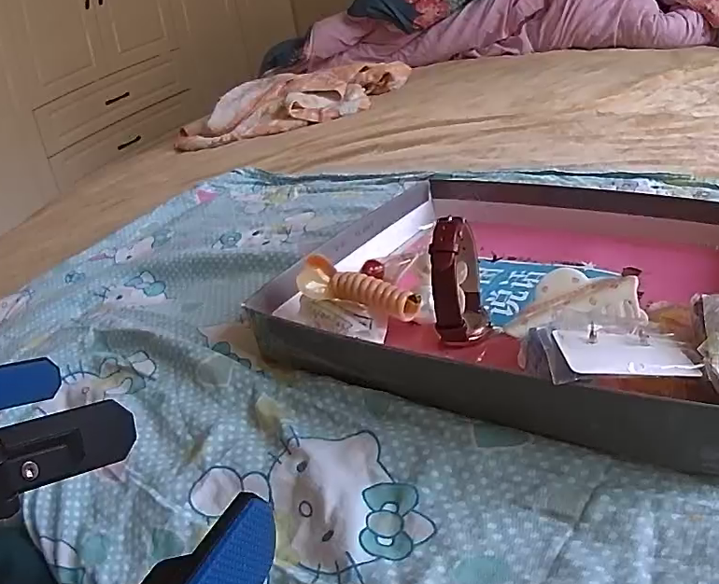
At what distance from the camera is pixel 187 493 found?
291 mm

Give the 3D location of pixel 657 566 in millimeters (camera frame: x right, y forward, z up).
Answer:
(110, 179, -106)

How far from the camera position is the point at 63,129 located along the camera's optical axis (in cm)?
204.2

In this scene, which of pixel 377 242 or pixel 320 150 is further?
pixel 320 150

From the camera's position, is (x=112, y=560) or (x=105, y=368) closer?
(x=112, y=560)

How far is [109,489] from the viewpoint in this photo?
0.31m

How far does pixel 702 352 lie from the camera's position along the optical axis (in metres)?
0.22

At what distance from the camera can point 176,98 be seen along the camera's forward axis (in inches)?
97.20

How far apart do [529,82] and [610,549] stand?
1037 mm

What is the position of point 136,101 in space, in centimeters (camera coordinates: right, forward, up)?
(-101.6, 230.4, 83.2)

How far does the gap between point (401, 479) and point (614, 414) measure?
104mm

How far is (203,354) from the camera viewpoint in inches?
14.76

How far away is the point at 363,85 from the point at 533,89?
441mm

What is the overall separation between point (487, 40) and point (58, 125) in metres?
1.66

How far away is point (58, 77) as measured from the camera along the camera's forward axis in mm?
1965

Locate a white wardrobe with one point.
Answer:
(43, 8)

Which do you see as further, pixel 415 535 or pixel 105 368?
pixel 105 368

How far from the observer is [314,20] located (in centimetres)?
287.7
